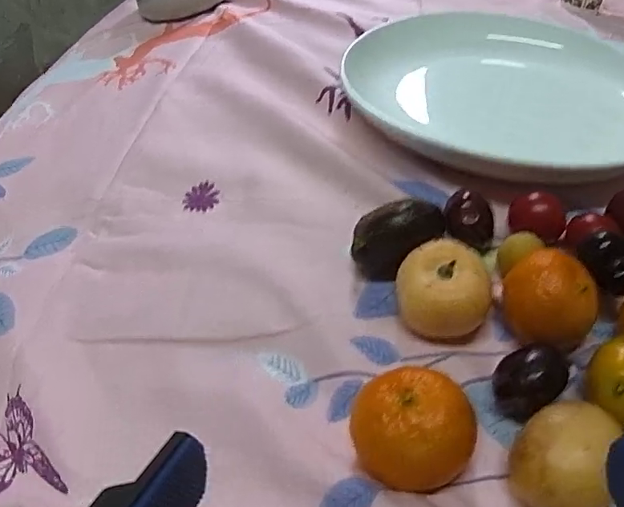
Depth reading at pixel (342, 228)?
(A) 7.1 inches
(B) 16.3 inches
(C) 10.7 inches
(D) 4.6 inches
C
Depth reading at pixel (585, 91)?
(A) 21.8 inches
(B) 8.7 inches
(C) 34.5 inches
(D) 13.7 inches
D
Depth reading at pixel (140, 14)?
(A) 15.0 inches
(B) 24.1 inches
B
Depth reading at pixel (206, 35)?
(A) 39.4 inches
(B) 20.5 inches
B
Depth reading at pixel (265, 414)?
(A) 7.8 inches
(B) 16.7 inches
(C) 3.7 inches
A
Depth reading at pixel (456, 324)?
(A) 17.1 inches
(B) 7.9 inches
(C) 11.6 inches
B
